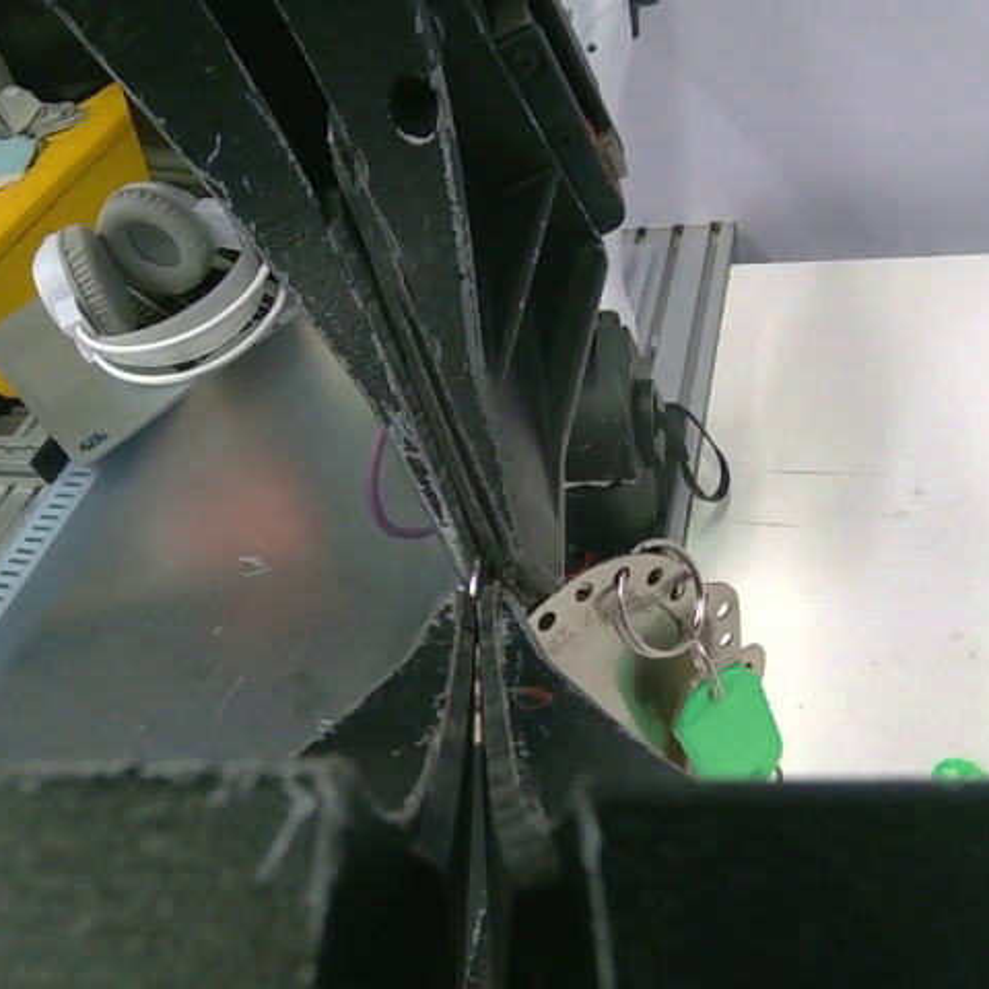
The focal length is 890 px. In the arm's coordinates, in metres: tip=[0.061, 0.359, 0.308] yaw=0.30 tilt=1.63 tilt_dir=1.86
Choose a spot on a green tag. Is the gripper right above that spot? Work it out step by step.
Green tag: pixel (726, 726)
Going straight down, the gripper lands: below the image
Error right in the image ≈ 0.037 m
Error up in the image ≈ -0.006 m (as if seen from straight overhead; perspective puts the point's pixel above the landing spot)
Image right, in the arm's axes = (cos(yaw), sin(yaw)) = (cos(0.30), sin(0.30)) = (0.955, 0.296)
Image up, in the arm's axes = (-sin(yaw), cos(yaw)) = (-0.296, 0.955)
Move = error right × image right + error up × image up = 0.037 × (0.955, 0.296) + (-0.006) × (-0.296, 0.955) = (0.037, 0.005) m
Goal = tip + move = (0.061, 0.359) + (0.037, 0.005) = (0.098, 0.364) m
Length of the move = √(0.037² + 0.005²) = 0.037 m
Lined up (within 0.02 m)? 0.037 ≥ 0.02, so no
